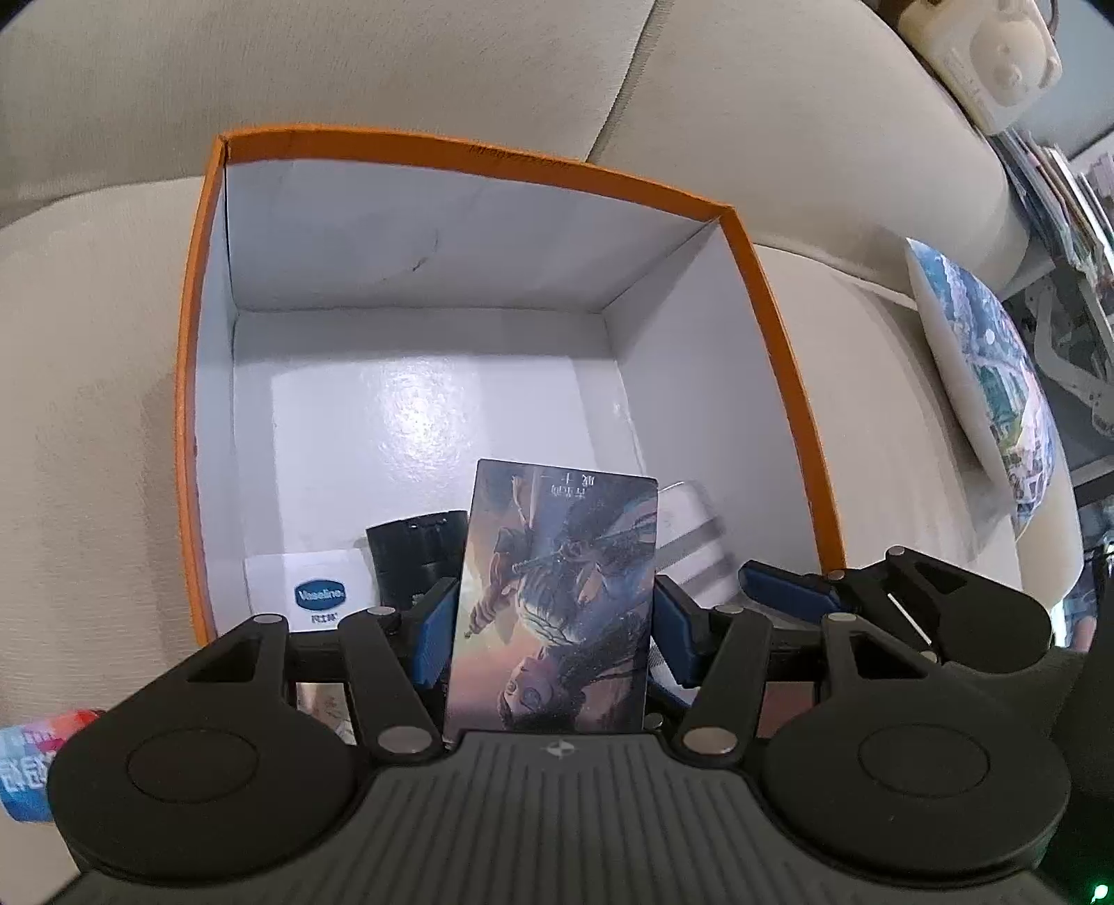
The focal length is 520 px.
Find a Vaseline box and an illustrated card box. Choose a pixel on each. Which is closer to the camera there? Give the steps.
Vaseline box: at (314, 590), depth ≈ 19.3 cm
Illustrated card box: at (558, 599), depth ≈ 12.7 cm
Compare the depths: 12.7 < 19.3
Closer to the camera: illustrated card box
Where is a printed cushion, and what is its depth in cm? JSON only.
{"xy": [990, 376], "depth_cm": 40.0}
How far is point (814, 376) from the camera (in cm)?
38.8
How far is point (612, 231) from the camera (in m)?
0.217
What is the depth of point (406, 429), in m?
0.230
